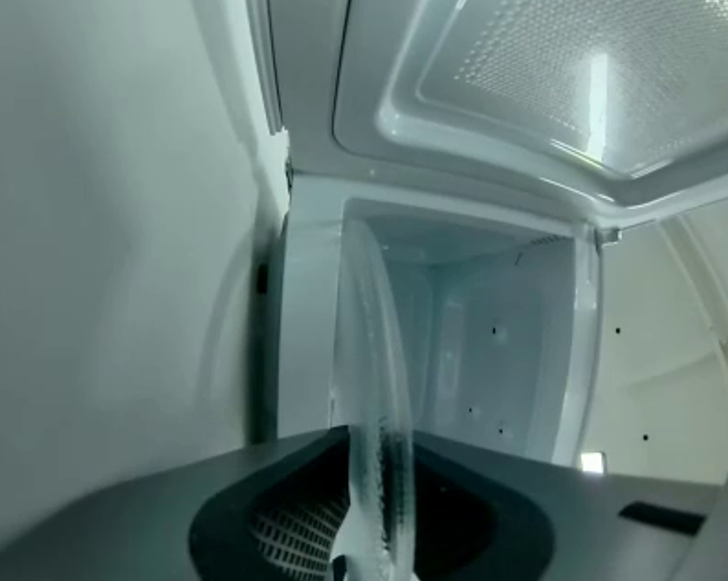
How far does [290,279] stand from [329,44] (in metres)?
0.104

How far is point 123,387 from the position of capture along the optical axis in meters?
0.047

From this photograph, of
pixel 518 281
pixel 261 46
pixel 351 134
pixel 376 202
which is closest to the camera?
pixel 261 46

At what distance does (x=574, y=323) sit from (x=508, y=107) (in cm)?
16.3

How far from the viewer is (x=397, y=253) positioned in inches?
14.58

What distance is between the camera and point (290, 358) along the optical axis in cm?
13.8

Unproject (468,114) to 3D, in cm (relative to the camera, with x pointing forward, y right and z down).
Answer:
(9.6, 4.2, -7.1)

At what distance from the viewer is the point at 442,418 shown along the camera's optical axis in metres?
0.375

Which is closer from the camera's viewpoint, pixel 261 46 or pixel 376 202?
pixel 261 46

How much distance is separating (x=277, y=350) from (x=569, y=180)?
0.177 metres

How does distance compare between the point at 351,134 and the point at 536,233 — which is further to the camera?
the point at 536,233

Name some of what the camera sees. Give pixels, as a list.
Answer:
- clear glass turntable plate (371, 404)

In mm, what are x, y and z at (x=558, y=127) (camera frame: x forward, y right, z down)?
(92, 82, -69)

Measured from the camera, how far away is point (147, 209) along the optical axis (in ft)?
0.174

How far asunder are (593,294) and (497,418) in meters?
0.167

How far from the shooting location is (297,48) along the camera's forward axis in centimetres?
6.2

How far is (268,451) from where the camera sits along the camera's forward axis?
83mm

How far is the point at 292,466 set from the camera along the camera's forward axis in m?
0.074
